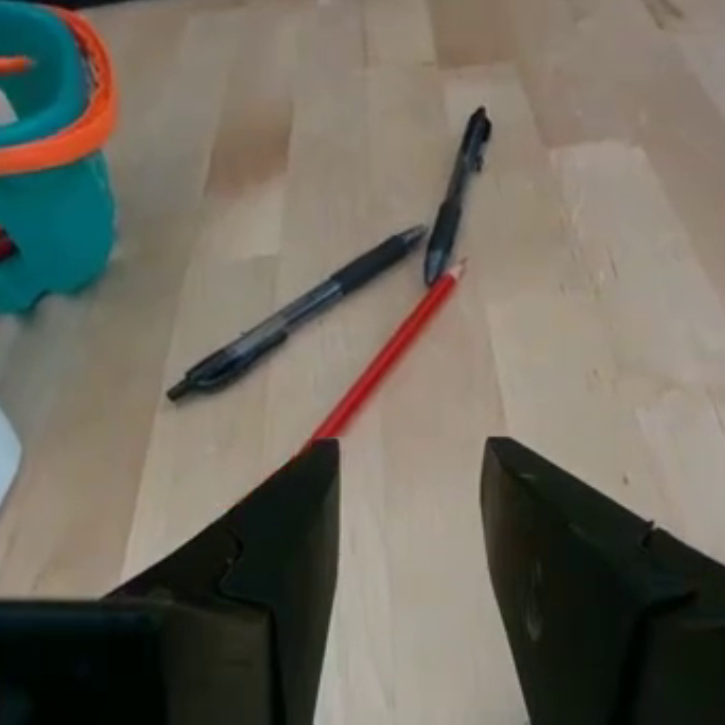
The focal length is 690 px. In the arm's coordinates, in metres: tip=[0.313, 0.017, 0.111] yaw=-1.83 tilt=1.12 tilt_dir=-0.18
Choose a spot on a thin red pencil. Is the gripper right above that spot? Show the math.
Thin red pencil: at (410, 331)
Where the gripper would land: (452, 709)
Gap right in the picture ≈ -0.003 m
Gap up in the picture ≈ 0.145 m
Picture right, in the arm's axes = (cos(yaw), sin(yaw)) = (cos(-1.83), sin(-1.83)) = (-0.256, -0.967)
Picture up, in the arm's axes = (-sin(yaw), cos(yaw)) = (0.967, -0.256)
Move = gap right × picture right + gap up × picture up = -0.003 × (-0.256, -0.967) + 0.145 × (0.967, -0.256) = (0.141, -0.034) m
Goal = tip + move = (0.313, 0.017) + (0.141, -0.034) = (0.454, -0.017) m
Distance to move = √(0.141² + (-0.034)²) = 0.145 m
Lined up (within 0.02 m)? 0.145 ≥ 0.02, so no
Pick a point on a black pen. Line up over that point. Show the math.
Black pen: at (480, 128)
Where the gripper would land: (452, 709)
Gap right in the picture ≈ 0.044 m
Gap up in the picture ≈ 0.286 m
Picture right, in the arm's axes = (cos(yaw), sin(yaw)) = (cos(-1.83), sin(-1.83)) = (-0.256, -0.967)
Picture up, in the arm's axes = (-sin(yaw), cos(yaw)) = (0.967, -0.256)
Move = gap right × picture right + gap up × picture up = 0.044 × (-0.256, -0.967) + 0.286 × (0.967, -0.256) = (0.265, -0.116) m
Goal = tip + move = (0.313, 0.017) + (0.265, -0.116) = (0.578, -0.099) m
Distance to move = √(0.265² + (-0.116)²) = 0.289 m
Lined up before moving (within 0.02 m)? 0.289 ≥ 0.02, so no
